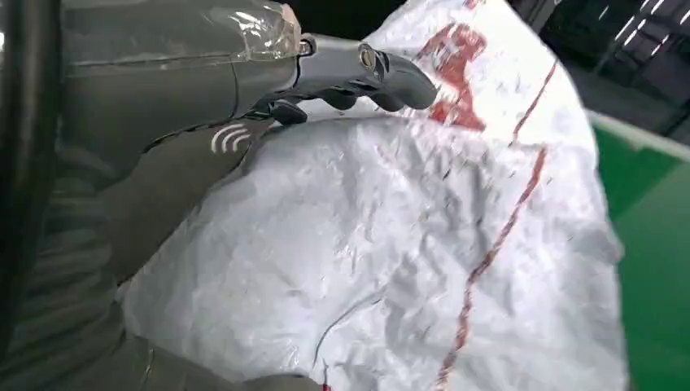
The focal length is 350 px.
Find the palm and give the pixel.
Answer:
(163, 122)

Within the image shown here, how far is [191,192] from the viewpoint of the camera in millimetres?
177
